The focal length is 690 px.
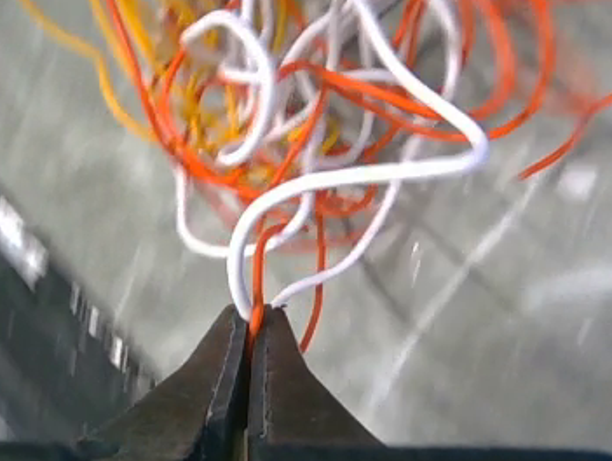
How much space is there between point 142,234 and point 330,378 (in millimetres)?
78

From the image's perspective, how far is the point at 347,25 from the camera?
0.604ft

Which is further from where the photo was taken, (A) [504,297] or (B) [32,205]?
(B) [32,205]

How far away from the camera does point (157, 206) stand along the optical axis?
222 mm

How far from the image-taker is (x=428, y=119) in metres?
0.17

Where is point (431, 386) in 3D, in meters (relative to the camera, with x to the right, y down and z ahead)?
(0.035, 0.043, 0.191)

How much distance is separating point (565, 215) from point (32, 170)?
178mm

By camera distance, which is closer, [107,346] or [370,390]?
[370,390]

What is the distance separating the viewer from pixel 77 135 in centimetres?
23.3

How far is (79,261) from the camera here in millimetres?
237

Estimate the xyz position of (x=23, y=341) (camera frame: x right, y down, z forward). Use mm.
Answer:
(-104, 41, 248)

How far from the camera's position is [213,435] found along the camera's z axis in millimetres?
79

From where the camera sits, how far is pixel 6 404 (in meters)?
0.25

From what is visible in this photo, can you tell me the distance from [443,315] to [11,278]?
0.16 meters

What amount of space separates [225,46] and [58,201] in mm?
92

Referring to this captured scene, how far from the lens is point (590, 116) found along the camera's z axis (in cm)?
17.1

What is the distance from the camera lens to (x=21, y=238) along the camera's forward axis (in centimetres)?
24.5

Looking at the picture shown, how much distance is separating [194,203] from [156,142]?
2.4 centimetres

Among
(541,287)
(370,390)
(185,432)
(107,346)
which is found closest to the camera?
(185,432)

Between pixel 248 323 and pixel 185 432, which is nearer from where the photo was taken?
pixel 185 432

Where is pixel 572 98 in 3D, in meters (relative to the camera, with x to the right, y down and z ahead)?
(0.066, -0.033, 0.172)

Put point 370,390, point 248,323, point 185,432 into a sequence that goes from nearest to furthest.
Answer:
point 185,432 < point 248,323 < point 370,390

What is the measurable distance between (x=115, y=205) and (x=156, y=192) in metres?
0.02
